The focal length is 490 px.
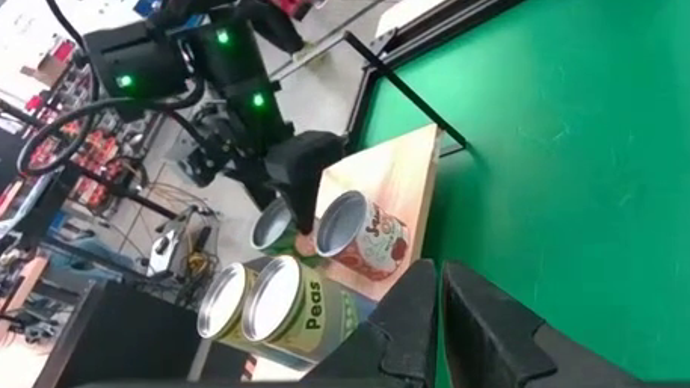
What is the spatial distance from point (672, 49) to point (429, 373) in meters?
0.428

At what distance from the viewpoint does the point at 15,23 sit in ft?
17.203

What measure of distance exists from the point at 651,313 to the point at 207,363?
99.28 inches

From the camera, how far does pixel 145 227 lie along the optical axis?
404.8 centimetres

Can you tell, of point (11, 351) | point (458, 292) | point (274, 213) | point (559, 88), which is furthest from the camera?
point (11, 351)

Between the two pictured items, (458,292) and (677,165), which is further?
(677,165)

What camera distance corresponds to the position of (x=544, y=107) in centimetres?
45.1

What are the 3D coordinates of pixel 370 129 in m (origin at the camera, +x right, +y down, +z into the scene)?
(0.037, -0.091, 0.684)

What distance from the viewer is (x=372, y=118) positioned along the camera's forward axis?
69.5 cm

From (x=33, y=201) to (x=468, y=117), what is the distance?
309.7 centimetres

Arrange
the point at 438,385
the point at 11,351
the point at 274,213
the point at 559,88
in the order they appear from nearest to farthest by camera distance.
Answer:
the point at 438,385, the point at 559,88, the point at 274,213, the point at 11,351

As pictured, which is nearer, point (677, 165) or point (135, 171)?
point (677, 165)

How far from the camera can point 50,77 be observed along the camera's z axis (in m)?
5.436

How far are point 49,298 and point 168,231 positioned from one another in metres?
0.804

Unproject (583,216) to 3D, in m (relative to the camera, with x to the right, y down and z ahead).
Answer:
(0.184, 0.018, 0.361)

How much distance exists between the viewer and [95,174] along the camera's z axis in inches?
134.54

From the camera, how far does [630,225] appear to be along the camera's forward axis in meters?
0.328

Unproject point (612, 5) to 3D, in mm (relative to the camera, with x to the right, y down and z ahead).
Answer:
(259, -183, 447)

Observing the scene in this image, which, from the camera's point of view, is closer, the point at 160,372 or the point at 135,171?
the point at 160,372

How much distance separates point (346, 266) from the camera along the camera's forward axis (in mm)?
422

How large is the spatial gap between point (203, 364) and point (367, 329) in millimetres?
2726

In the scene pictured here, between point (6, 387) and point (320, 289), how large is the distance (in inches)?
147.36

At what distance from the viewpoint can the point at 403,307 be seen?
79 millimetres
